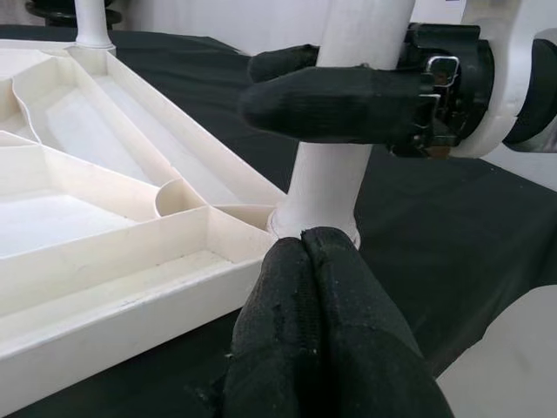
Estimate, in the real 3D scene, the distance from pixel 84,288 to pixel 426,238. Roughly 24.5 cm.
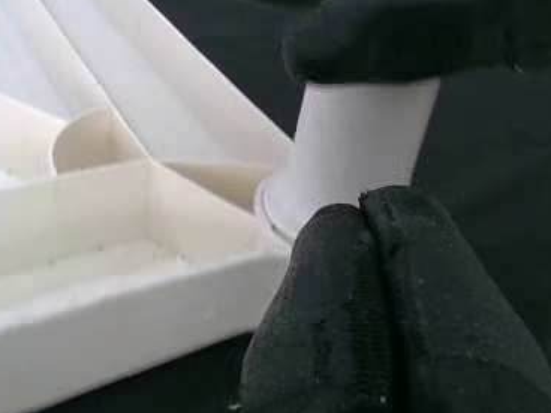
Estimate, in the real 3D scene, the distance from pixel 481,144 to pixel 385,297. Roughly 28.2 cm.
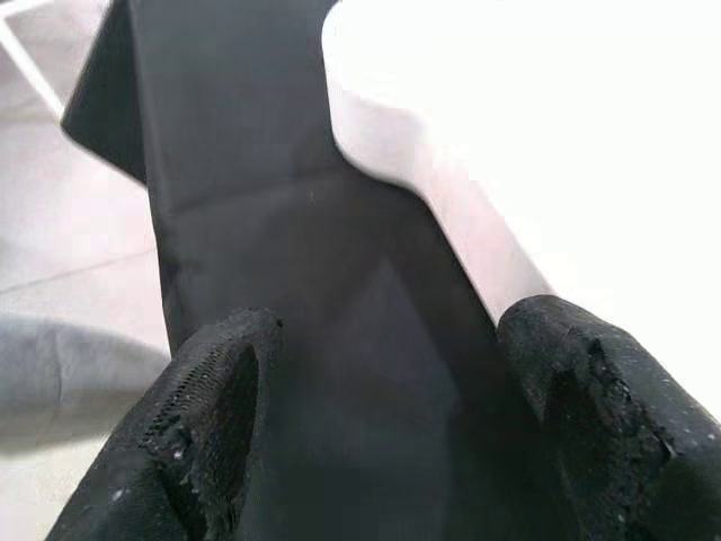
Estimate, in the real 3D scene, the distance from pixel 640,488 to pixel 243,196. Roughly 13.9 cm.
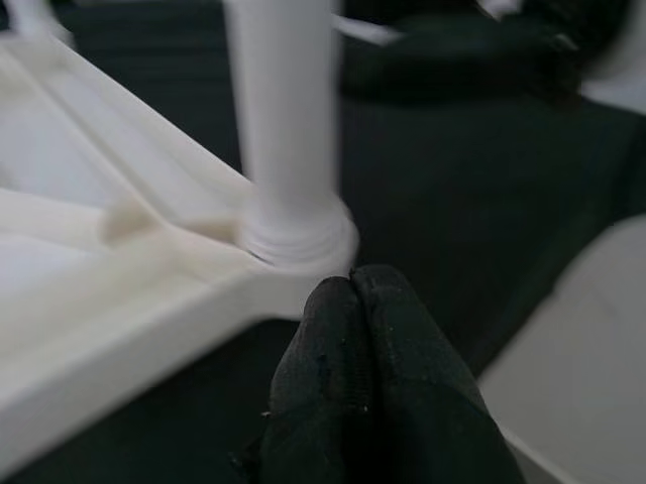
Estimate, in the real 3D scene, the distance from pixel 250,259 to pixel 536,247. Roughly 17.4 cm.
